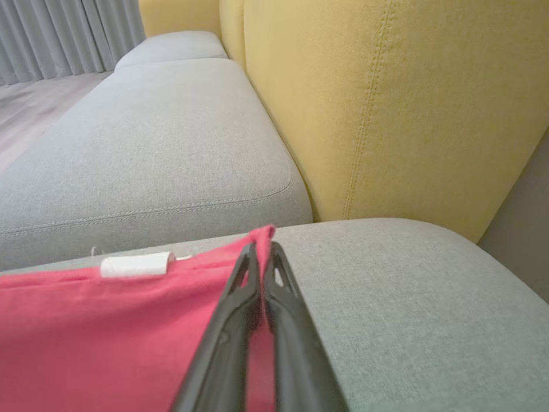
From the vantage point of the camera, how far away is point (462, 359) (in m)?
0.187

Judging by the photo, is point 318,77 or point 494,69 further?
point 318,77

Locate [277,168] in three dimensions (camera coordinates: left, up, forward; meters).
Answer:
(-0.005, 0.061, 0.475)

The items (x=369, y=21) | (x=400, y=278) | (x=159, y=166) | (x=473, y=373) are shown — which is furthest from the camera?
(x=159, y=166)

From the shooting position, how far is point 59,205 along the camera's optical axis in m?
0.389

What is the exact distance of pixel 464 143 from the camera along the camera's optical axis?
0.368 m

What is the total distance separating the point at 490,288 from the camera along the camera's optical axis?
25.1 centimetres

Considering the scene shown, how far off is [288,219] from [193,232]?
14.7 cm

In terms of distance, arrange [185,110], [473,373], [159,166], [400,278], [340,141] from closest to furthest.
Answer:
[473,373]
[400,278]
[340,141]
[159,166]
[185,110]

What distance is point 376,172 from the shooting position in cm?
38.9

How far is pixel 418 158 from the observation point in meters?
0.373

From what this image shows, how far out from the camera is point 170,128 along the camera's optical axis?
54.6 centimetres

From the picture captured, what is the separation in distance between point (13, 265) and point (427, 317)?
51.1 centimetres

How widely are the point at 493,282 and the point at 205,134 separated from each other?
47.5 cm

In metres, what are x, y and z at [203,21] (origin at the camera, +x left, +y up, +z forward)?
(0.528, 1.373, 2.166)

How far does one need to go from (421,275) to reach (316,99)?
0.295m

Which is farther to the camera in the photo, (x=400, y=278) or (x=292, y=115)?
(x=292, y=115)

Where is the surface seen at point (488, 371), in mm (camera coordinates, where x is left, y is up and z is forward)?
(-143, -110, 182)

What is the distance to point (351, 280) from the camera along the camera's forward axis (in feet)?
0.804

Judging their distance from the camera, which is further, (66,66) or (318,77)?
(66,66)

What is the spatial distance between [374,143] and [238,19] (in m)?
1.184

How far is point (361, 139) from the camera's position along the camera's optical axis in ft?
1.222

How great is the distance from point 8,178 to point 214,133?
356 mm
